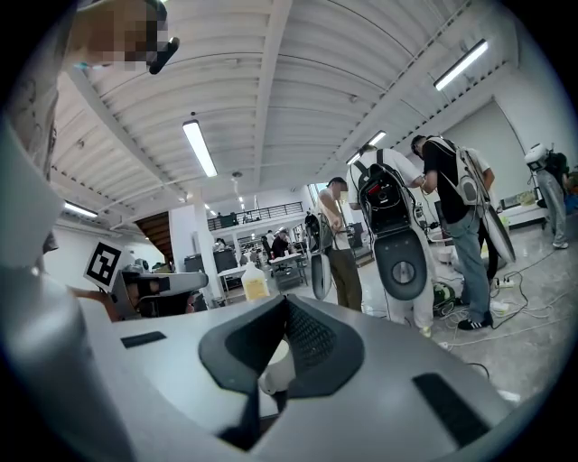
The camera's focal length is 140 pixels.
What's the z-distance of the spot at (279, 119) from the camera? No need to be exact.
1.8 m
Estimate how far from the lens the spot at (236, 192) is. No need to be exact.
3.4 m
Would you say the spot at (265, 124) sits under 4 m away from the camera? Write 1 for yes and 0 for no.
1
The spot at (221, 254) nearer to the lens than the spot at (192, 126)? Write 1 for yes and 0 for no.
0
I'm checking: the spot at (387, 130) further than 1.5 m from the camera? Write 1 for yes and 0 for no.
1
Find the depth of the spot at (185, 199). No need to be exact.
2.9 m
What is the direct line distance between the spot at (185, 199) and the spot at (265, 124)? No need to be exact.
2.7 m
